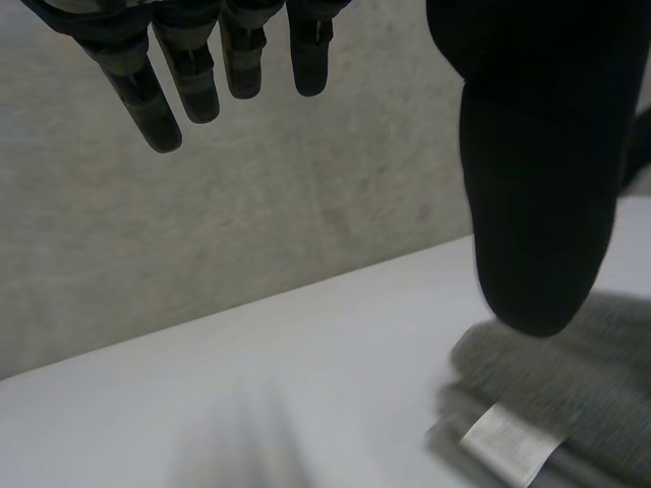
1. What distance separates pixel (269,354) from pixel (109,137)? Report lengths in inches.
15.6 in
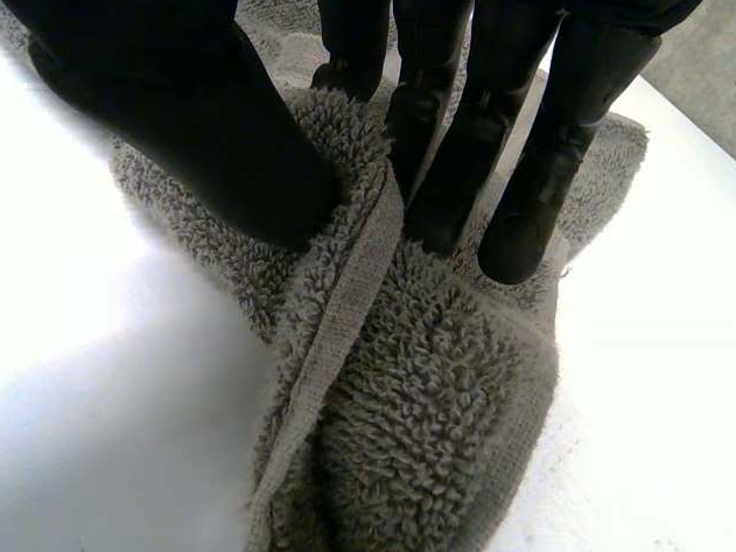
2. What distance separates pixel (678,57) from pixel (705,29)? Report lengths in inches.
1.4 in
